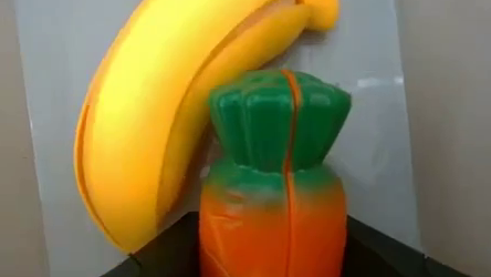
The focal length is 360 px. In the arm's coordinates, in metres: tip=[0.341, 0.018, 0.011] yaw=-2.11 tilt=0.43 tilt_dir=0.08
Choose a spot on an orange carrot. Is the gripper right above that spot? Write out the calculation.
Orange carrot: pixel (273, 252)
Where the gripper would land: (264, 226)
Offset right in the image ≈ 0.008 m
Offset up in the image ≈ 0.001 m
Image right, in the arm's axes = (cos(yaw), sin(yaw)) = (cos(-2.11), sin(-2.11)) = (-0.513, -0.858)
Image up, in the arm's axes = (-sin(yaw), cos(yaw)) = (0.858, -0.513)
Move = offset right · image right + offset up · image up = 0.008 · (-0.513, -0.858) + 0.001 · (0.858, -0.513) = (-0.003, -0.007) m
Goal = tip + move = (0.341, 0.018) + (-0.003, -0.007) = (0.338, 0.011) m
Distance to move = √((-0.003)² + (-0.007)²) = 0.008 m
Lined up (within 0.02 m)? 0.008 < 0.02, so yes
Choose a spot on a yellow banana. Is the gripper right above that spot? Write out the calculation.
Yellow banana: pixel (162, 106)
Where the gripper would land: (264, 226)
Offset right in the image ≈ -0.020 m
Offset up in the image ≈ 0.033 m
Image right, in the arm's axes = (cos(yaw), sin(yaw)) = (cos(-2.11), sin(-2.11)) = (-0.513, -0.858)
Image up, in the arm's axes = (-sin(yaw), cos(yaw)) = (0.858, -0.513)
Move = offset right · image right + offset up · image up = -0.020 · (-0.513, -0.858) + 0.033 · (0.858, -0.513) = (0.039, 0.000) m
Goal = tip + move = (0.341, 0.018) + (0.039, 0.000) = (0.380, 0.018) m
Distance to move = √(0.039² + 0.000²) = 0.039 m
Lined up (within 0.02 m)? 0.039 ≥ 0.02, so no
